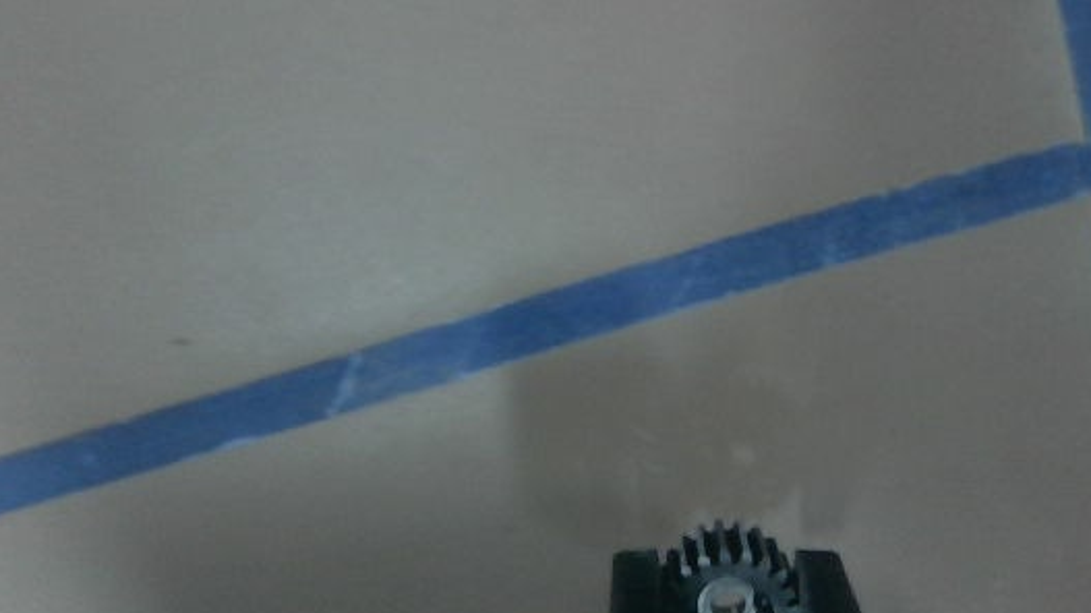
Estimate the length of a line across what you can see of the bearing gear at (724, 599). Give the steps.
Physical span: about 1.8 cm
Endpoints: (674, 604), (795, 593)
Span in the image = sqrt((795 - 674)^2 + (604 - 593)^2) = 121 px
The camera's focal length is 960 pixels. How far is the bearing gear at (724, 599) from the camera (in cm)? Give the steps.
Distance = focal length * physical span / span in the image = 960 * 1.8 / 121 = 14.3 cm
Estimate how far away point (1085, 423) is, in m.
0.174
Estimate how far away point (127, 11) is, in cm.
15.6
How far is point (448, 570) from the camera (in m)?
0.175
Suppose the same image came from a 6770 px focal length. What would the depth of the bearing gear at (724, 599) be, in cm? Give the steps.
Distance = focal length * physical span / span in the image = 6770 * 1.8 / 121 = 100.7 cm
